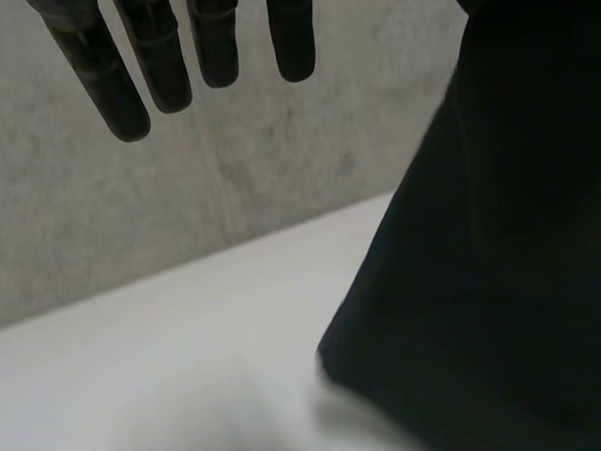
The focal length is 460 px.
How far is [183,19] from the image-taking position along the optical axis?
606 mm

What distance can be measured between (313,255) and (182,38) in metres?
0.341

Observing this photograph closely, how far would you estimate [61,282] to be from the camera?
60.6cm

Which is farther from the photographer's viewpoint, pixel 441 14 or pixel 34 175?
pixel 441 14

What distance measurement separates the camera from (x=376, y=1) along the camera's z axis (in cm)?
71.5

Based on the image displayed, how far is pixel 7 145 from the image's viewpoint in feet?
1.818

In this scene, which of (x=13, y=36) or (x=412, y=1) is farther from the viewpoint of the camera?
(x=412, y=1)

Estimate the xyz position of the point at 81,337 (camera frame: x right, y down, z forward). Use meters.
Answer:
(-0.236, 0.121, 0.495)

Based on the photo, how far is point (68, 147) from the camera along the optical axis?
581 mm

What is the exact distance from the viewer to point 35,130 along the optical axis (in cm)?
56.3

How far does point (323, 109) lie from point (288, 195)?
0.472 feet

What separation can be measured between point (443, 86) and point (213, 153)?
1.373 feet

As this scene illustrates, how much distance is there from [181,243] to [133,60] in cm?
25.5

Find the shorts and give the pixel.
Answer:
[518, 260]

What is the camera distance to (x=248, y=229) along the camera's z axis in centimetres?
69.8

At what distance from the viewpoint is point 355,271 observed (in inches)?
19.34

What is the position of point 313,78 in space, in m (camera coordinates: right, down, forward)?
(0.020, -0.224, 0.696)
